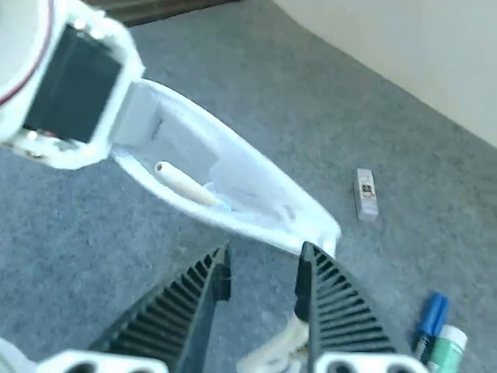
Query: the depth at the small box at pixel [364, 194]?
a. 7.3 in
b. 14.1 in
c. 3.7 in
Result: b. 14.1 in
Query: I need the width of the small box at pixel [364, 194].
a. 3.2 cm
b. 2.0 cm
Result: b. 2.0 cm
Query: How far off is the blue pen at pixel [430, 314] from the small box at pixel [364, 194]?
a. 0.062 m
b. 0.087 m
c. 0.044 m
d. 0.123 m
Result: d. 0.123 m
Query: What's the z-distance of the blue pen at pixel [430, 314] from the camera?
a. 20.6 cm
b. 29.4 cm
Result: b. 29.4 cm
